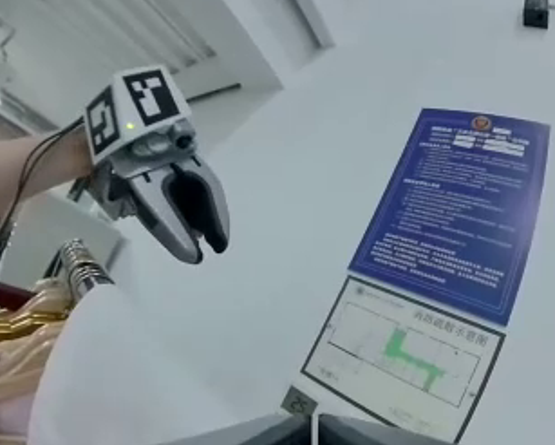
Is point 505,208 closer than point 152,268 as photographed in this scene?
Yes

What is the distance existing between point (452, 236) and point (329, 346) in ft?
0.997

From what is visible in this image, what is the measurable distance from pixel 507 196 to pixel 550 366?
0.307 meters

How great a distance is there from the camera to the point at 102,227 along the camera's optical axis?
1.161 metres

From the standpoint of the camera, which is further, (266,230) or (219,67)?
(219,67)

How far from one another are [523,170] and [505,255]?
0.627 ft

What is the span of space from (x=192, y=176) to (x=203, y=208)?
38 millimetres

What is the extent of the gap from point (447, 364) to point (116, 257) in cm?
134.6

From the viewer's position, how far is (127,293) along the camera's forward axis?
3.262 feet

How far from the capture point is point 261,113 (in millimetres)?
1073

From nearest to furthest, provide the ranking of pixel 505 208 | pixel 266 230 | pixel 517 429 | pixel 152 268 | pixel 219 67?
pixel 517 429 < pixel 505 208 < pixel 266 230 < pixel 152 268 < pixel 219 67

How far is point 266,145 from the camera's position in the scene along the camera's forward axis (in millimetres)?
922

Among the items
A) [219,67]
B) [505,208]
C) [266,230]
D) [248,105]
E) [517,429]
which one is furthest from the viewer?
[219,67]

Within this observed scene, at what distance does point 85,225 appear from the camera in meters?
1.106

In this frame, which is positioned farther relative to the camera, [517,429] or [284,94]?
[284,94]

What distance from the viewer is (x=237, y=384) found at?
52.5cm

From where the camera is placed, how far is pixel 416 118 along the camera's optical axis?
62.3cm

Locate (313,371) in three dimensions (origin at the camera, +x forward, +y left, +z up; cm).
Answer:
(44.9, -6.3, -27.2)

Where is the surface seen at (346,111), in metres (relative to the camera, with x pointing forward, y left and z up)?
(0.791, -0.195, 0.335)

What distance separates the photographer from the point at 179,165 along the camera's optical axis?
297 millimetres

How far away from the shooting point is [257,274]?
650 mm

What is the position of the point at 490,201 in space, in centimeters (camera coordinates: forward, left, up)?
(42.1, -38.6, 5.5)

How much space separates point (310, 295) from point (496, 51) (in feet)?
2.827
